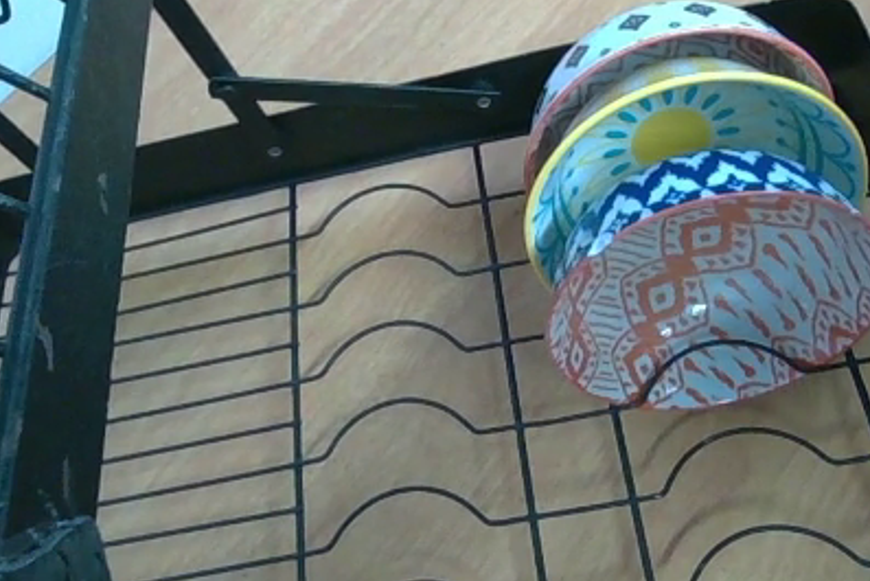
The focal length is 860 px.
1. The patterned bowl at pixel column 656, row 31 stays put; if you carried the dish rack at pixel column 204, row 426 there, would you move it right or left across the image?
Right.
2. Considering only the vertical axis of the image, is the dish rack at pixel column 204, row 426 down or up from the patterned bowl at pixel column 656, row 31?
Down.
